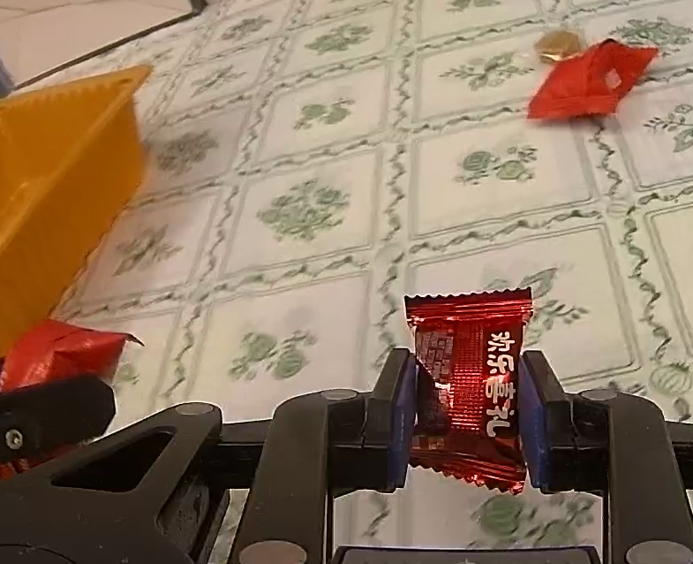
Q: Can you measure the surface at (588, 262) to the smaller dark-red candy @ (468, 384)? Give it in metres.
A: 0.133 m
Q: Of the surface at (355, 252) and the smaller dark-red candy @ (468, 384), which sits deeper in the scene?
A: The surface at (355, 252)
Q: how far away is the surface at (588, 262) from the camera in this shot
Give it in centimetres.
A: 24.7 cm
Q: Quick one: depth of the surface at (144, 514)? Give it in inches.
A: 2.7 in
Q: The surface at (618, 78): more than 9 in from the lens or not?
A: Yep
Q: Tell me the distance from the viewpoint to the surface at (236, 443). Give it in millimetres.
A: 93 mm
